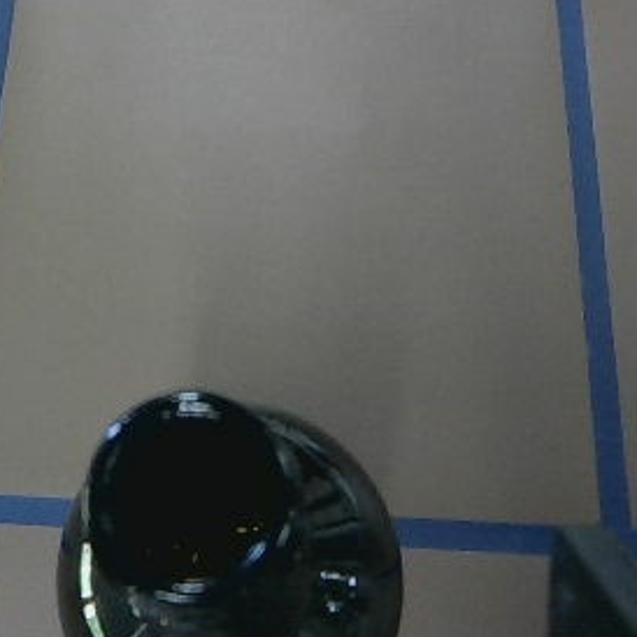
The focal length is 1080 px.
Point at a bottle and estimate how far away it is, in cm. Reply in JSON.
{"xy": [231, 582], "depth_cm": 13.0}
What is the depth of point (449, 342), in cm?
39.1
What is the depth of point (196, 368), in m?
0.40
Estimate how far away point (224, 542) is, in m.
0.13
